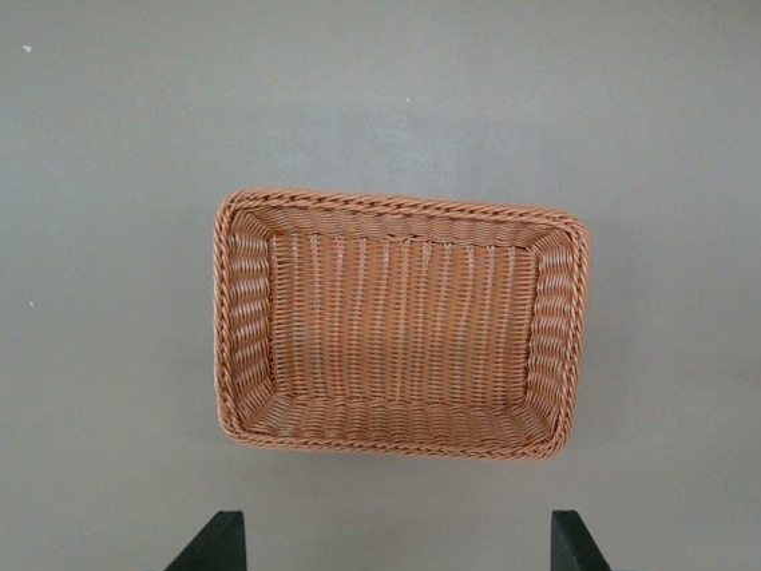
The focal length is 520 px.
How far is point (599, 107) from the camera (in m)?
0.511
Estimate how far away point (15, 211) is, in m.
0.507
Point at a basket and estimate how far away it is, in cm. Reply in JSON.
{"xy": [388, 324], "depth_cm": 54.0}
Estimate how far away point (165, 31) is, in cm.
48.5
